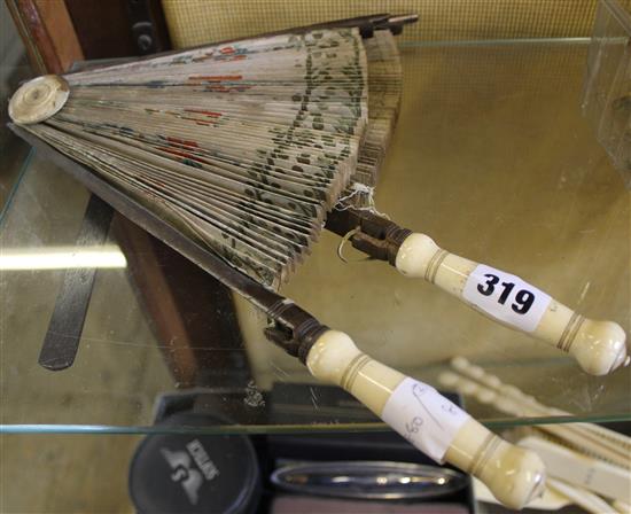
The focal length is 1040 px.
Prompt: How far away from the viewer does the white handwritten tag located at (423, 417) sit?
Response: Approx. 40.2 centimeters

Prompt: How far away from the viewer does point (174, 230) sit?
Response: Approx. 49.4 centimeters

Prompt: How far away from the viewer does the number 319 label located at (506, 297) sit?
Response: Approx. 44.1 centimeters

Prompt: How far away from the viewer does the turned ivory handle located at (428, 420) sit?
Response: Approx. 40.1 centimeters

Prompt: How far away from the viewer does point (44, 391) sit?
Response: Approx. 50.4 centimeters

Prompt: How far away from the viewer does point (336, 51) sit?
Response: Approx. 58.5 centimeters

